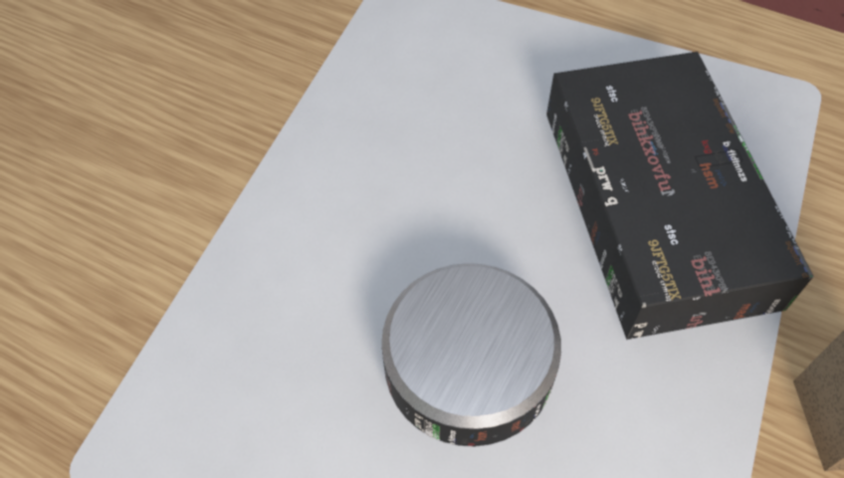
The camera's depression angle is 58 degrees.
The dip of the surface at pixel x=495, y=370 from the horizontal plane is 0 degrees.
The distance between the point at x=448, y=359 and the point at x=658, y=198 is 140 millimeters.
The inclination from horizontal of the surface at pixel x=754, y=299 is 90 degrees.
